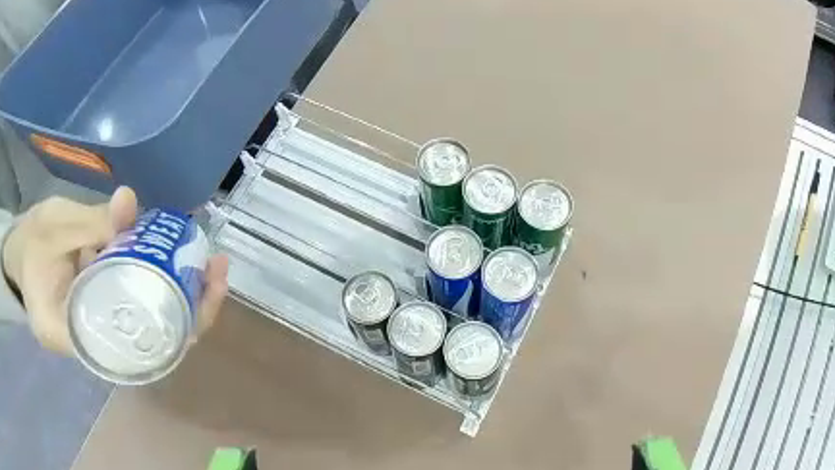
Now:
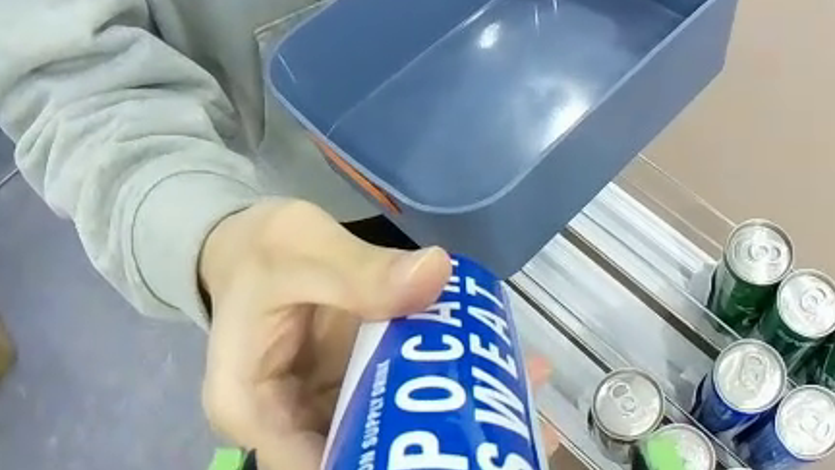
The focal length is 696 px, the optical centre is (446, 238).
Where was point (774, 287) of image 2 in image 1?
[459, 184]
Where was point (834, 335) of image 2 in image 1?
[514, 208]
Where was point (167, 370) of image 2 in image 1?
[2, 433]
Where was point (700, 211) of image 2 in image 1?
[406, 149]
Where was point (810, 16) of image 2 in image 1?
out of view
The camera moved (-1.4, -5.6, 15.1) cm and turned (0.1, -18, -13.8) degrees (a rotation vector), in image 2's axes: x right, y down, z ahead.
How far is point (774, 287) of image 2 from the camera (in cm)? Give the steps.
Same point in image 1: (459, 184)
Lens distortion: too large to triangulate
Depth by eye ≈ 46.6 cm
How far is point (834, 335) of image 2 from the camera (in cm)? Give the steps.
Same point in image 1: (514, 208)
Lens distortion: too large to triangulate
Depth by eye ≈ 44.3 cm
